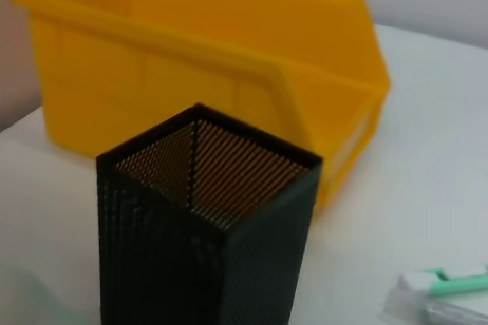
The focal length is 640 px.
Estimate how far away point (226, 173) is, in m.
0.32
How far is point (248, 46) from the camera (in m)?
0.48
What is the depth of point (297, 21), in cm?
45.3
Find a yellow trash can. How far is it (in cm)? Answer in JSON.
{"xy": [147, 30], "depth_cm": 36.4}
